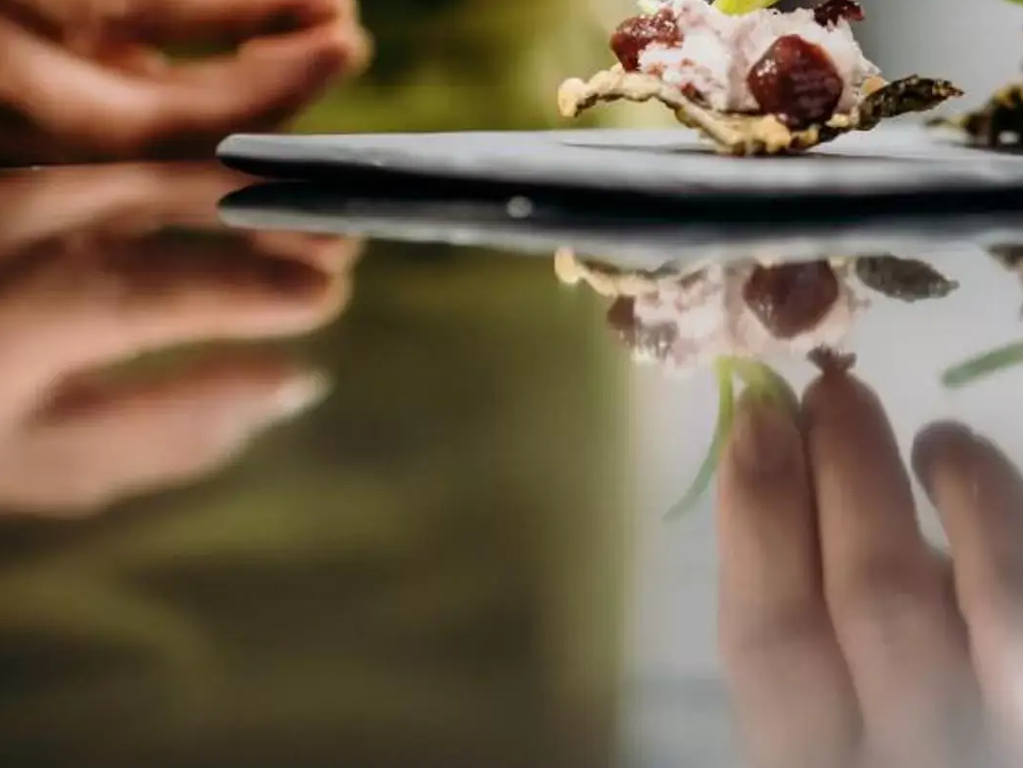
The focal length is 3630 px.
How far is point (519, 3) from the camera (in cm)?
85.8
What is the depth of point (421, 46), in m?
0.839
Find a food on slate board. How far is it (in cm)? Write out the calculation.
Pixel: (751, 60)
Edges: (615, 34), (954, 98)
Apparent span = √((954 − 615)² + (98 − 34)²) = 345 px
Actual span ≈ 5.3 cm
Depth = focal length × actual span ÷ apparent span = 3630 × 5.3 ÷ 345 = 55.8 cm
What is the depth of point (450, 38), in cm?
84.3
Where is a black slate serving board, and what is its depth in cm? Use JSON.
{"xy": [943, 165], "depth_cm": 53.3}
